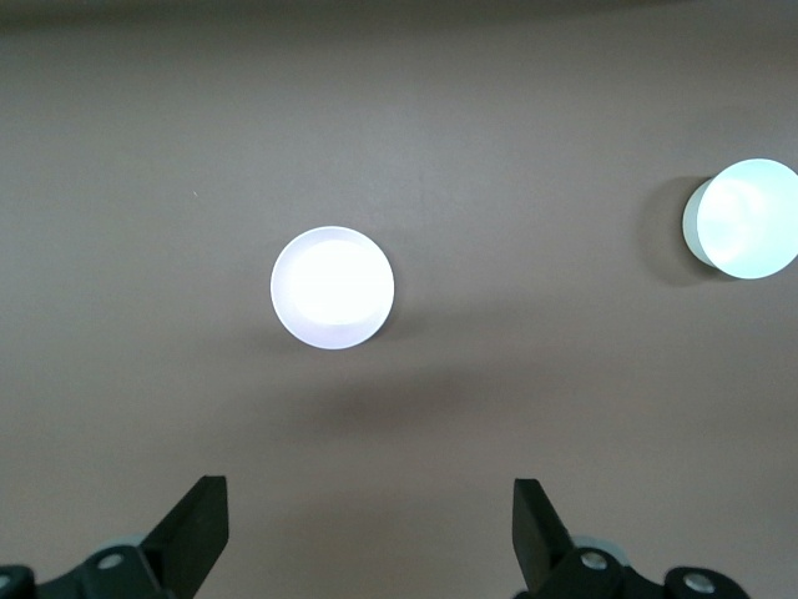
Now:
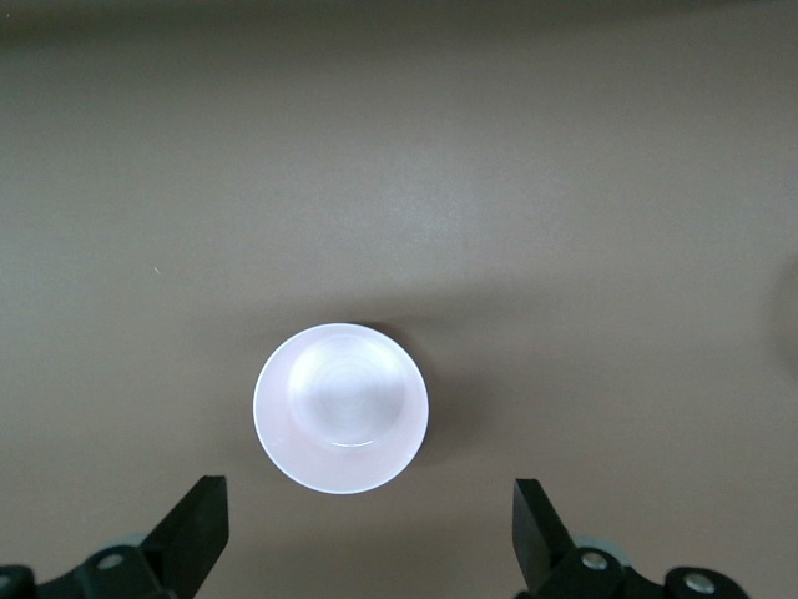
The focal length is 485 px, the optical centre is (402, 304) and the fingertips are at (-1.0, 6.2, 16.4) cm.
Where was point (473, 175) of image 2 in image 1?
[426, 130]
